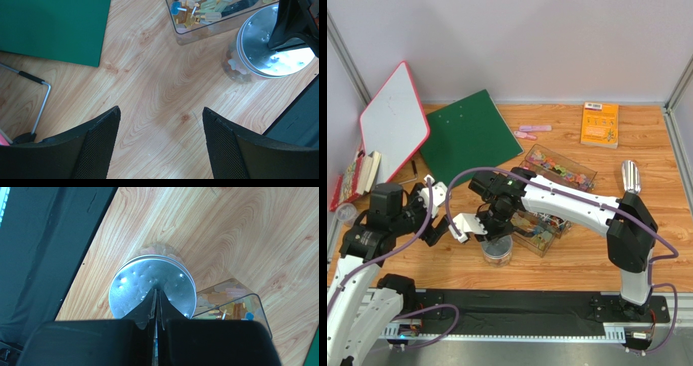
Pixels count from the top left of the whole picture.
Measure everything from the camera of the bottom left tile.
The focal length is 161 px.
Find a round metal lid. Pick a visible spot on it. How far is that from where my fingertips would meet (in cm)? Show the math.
Where the fingertips would meet: pixel (156, 294), depth ~ 14.9 cm
Round metal lid: pixel (138, 284), depth ~ 14.8 cm
Forward = object depth - fingertip depth = 14.8 - 14.9 = -0.1 cm
Right of the fingertips ~ -1.7 cm
Down from the fingertips ~ -1.0 cm
Total distance = sqrt(forward**2 + right**2 + down**2) = sqrt((-0.1)**2 + (-1.7)**2 + (-1.0)**2) = 2.0 cm
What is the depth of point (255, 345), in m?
0.031
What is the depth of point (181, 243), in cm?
23.4
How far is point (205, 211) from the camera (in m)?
0.218
